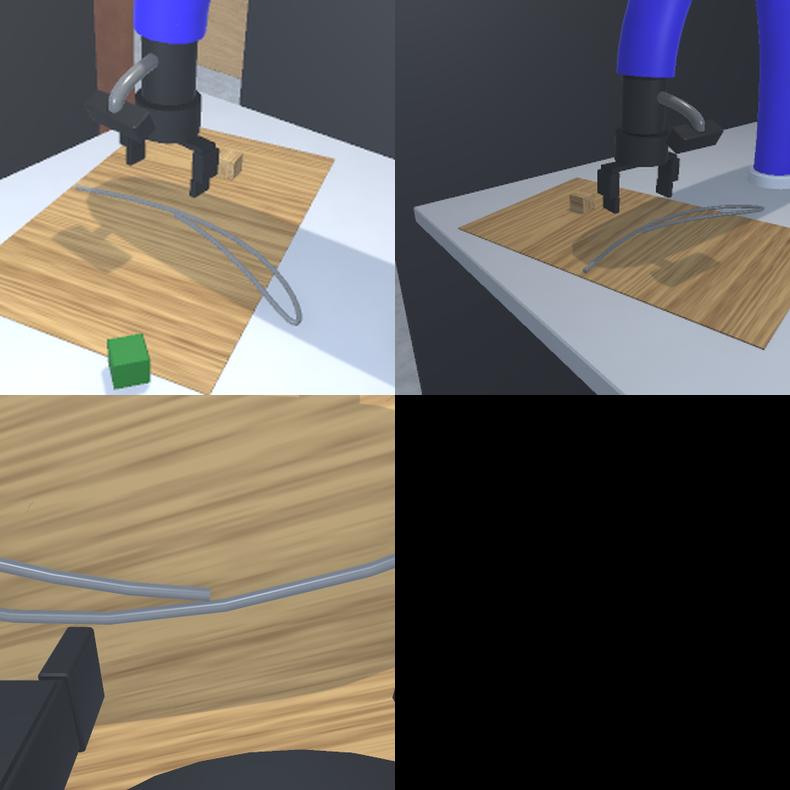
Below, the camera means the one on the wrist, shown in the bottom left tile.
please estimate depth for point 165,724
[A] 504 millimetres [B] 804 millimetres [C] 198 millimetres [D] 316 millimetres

C

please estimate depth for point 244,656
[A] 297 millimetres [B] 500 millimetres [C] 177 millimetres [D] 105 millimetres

C

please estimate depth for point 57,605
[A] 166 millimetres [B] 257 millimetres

A

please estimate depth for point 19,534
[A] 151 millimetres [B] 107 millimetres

A

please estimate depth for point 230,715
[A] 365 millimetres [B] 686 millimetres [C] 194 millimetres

C

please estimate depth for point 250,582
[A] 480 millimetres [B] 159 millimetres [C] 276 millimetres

B

